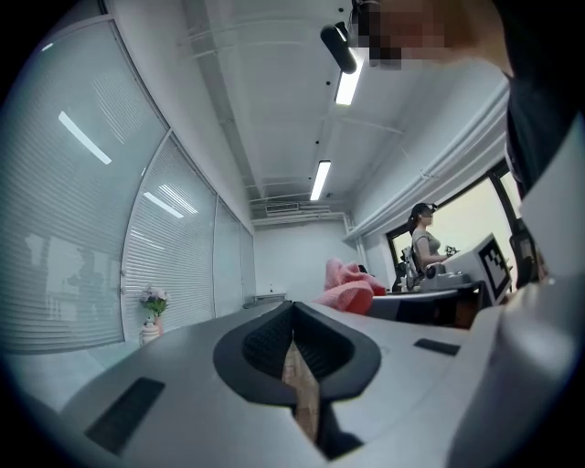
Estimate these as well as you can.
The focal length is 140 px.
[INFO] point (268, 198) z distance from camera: 3711 mm.
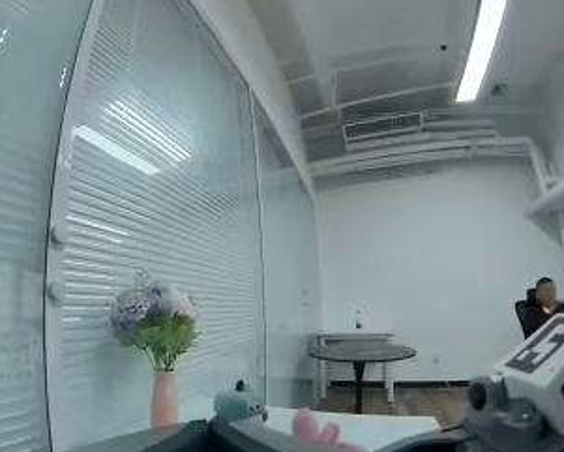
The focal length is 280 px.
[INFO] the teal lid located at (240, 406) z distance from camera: 140 mm.
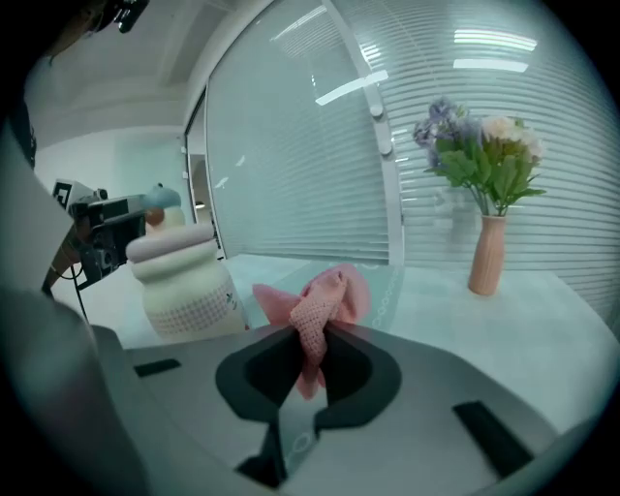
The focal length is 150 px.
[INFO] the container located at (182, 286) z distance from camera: 68 mm.
